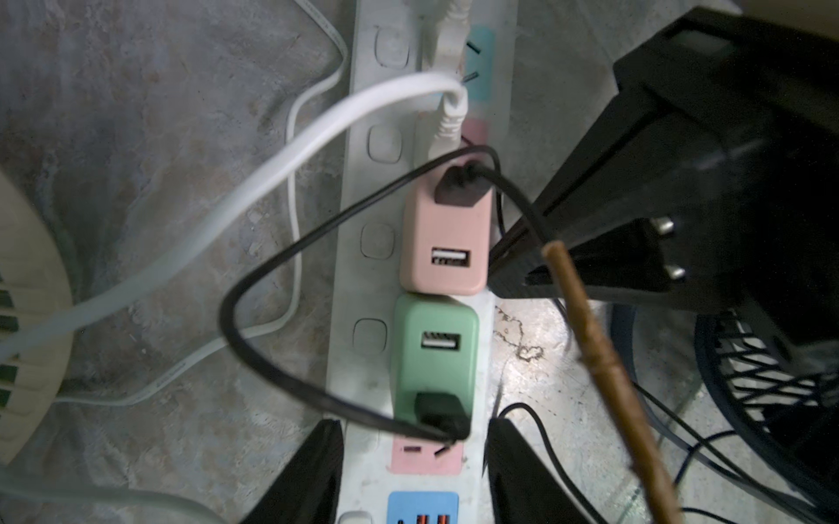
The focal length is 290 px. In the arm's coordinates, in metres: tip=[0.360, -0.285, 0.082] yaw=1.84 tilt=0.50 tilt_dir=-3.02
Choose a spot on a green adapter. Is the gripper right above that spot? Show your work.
Green adapter: pixel (436, 349)
Spot straight below the gripper: (415, 431)
Gap right in the picture ≈ 0.007 m
Gap up in the picture ≈ 0.025 m
Picture right, in the arm's axes = (cos(yaw), sin(yaw)) = (cos(1.84), sin(1.84)) = (-0.266, 0.964)
Picture up, in the arm's axes = (-sin(yaw), cos(yaw)) = (-0.964, -0.266)
Move = gap right × picture right + gap up × picture up = 0.007 × (-0.266, 0.964) + 0.025 × (-0.964, -0.266) = (-0.026, 0.000) m
New position = tip + move = (0.360, -0.285) + (-0.026, 0.000) = (0.334, -0.285) m
Length of the move = √((-0.026)² + 0.000²) = 0.026 m
Lined up (within 0.02 m)? 0.026 ≥ 0.02, so no
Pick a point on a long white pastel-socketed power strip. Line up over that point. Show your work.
Long white pastel-socketed power strip: pixel (351, 271)
Spot straight below the gripper: (415, 431)
Gap right in the picture ≈ -0.026 m
Gap up in the picture ≈ 0.050 m
Picture right, in the arm's axes = (cos(yaw), sin(yaw)) = (cos(1.84), sin(1.84)) = (-0.266, 0.964)
Picture up, in the arm's axes = (-sin(yaw), cos(yaw)) = (-0.964, -0.266)
Move = gap right × picture right + gap up × picture up = -0.026 × (-0.266, 0.964) + 0.050 × (-0.964, -0.266) = (-0.041, -0.038) m
New position = tip + move = (0.360, -0.285) + (-0.041, -0.038) = (0.319, -0.323) m
Length of the move = √((-0.041)² + (-0.038)²) = 0.056 m
Already lined up (within 0.02 m)? 0.056 ≥ 0.02, so no
